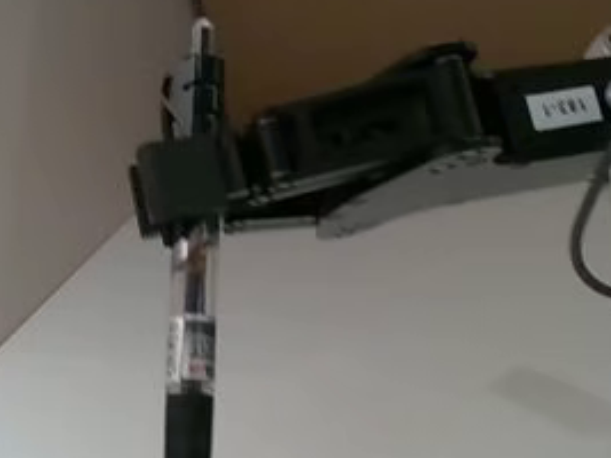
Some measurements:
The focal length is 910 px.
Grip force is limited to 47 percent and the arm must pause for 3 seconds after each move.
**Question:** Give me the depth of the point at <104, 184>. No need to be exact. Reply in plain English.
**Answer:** Roughly 78 centimetres from the viewpoint.

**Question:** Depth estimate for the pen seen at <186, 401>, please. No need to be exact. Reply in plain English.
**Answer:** Roughly 21 centimetres.

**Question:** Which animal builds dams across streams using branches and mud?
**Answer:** A beaver.

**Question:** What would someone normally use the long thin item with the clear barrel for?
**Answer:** It is a pen, normally used for writing.

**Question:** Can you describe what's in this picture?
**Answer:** A black jointed robot arm reaches in from the right and holds a clear-barrelled pen upright over a pale surface, with a brown area at the top.

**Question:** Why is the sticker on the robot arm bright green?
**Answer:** The sticker on the arm is actually white with dark markings, not green.

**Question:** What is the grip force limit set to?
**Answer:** The grip force limit is 47 percent.

